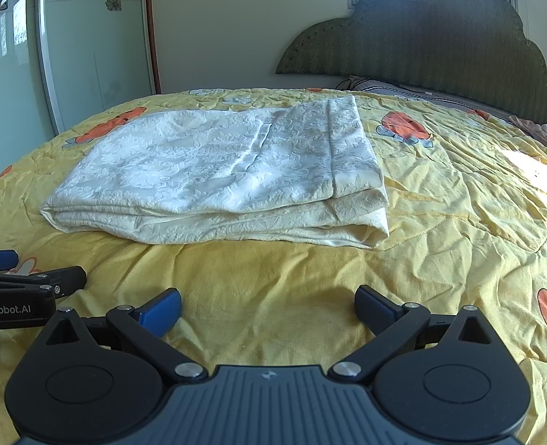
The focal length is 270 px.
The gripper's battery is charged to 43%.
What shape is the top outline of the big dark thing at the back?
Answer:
Its top outline is curved, like an arch.
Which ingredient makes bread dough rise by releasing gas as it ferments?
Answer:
Yeast
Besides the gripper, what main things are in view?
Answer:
Folded pale cloth, yellow floral sheet, dark headboard
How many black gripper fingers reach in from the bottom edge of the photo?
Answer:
There are two gripper fingers.
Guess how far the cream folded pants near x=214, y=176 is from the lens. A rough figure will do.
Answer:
Somewhere near 8 inches.
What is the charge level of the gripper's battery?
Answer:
43%
